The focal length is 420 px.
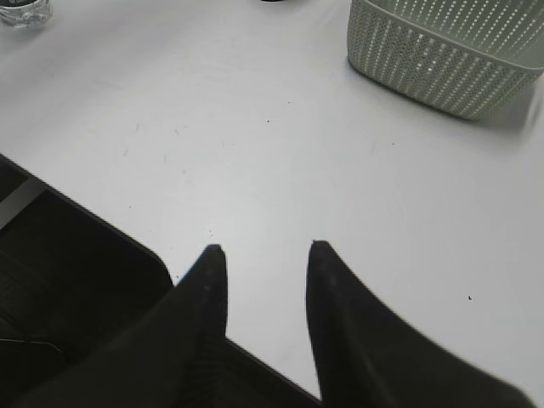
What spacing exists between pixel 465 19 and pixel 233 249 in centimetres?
39.1

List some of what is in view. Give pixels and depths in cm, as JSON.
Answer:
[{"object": "basket", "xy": [442, 51], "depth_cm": 39.0}]

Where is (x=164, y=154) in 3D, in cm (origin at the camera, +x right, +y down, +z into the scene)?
(-10.2, -3.2, 38.8)

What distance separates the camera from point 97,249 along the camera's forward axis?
3.444 feet

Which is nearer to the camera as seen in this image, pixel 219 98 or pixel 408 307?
pixel 408 307

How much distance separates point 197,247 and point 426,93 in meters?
0.284

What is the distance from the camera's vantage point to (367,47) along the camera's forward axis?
17.05 inches

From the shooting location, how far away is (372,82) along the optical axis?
0.467 metres

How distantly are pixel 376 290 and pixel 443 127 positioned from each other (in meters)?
0.203

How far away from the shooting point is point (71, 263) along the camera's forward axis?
1.026 m

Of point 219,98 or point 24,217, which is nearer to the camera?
point 219,98

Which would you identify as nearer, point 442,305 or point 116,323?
point 442,305

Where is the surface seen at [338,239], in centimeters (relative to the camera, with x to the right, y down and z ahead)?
(5.6, 4.4, 35.9)

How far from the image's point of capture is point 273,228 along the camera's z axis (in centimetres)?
35.9

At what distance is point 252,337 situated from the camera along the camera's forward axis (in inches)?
12.24

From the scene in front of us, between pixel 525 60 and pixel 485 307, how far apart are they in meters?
0.279

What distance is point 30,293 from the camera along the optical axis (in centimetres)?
98.2

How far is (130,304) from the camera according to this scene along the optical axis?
0.990 m
